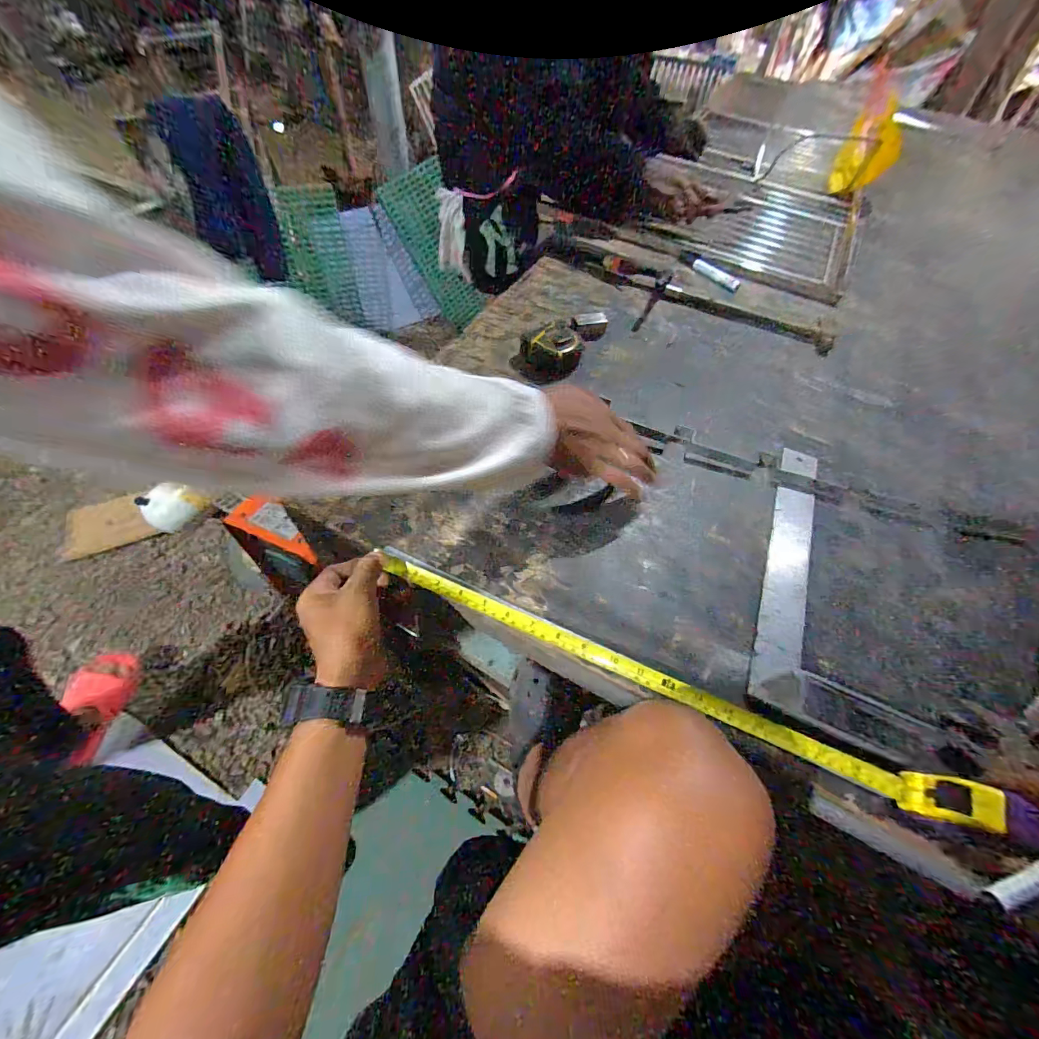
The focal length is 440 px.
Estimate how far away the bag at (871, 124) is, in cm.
101.9
